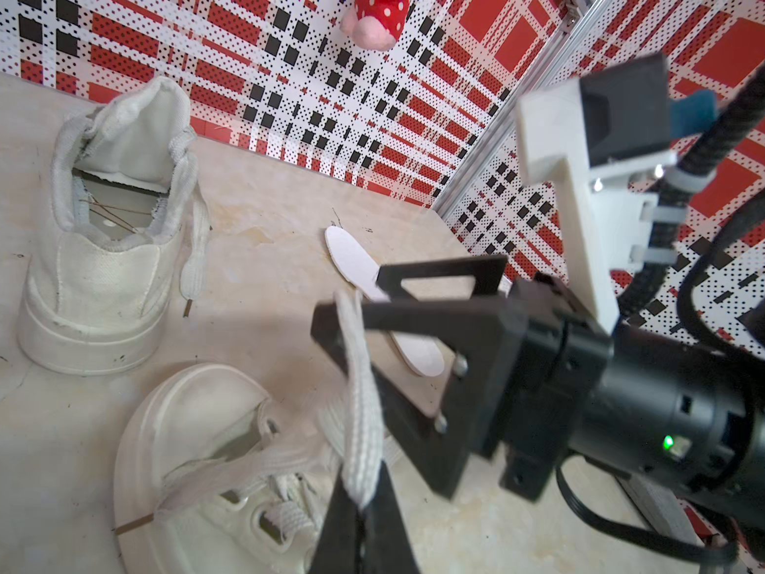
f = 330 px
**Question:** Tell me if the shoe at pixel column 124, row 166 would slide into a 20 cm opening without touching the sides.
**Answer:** Yes

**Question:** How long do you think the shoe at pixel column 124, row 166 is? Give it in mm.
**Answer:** Roughly 194 mm

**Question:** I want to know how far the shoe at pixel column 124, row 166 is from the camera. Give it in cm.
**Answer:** Roughly 27.9 cm

